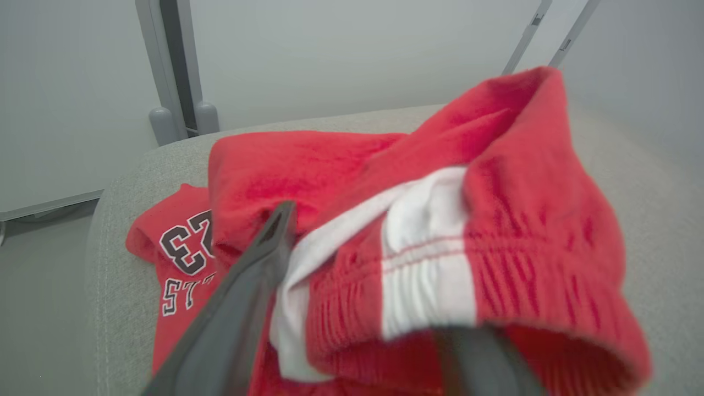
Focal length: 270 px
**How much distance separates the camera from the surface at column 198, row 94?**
49.4cm.

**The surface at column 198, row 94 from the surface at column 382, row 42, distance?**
41.2cm.

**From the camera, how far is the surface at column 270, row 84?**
55.1cm.

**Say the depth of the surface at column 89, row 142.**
44.5cm.

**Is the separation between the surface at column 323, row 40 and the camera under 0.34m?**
No.

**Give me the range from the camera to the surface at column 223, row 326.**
6.1cm.

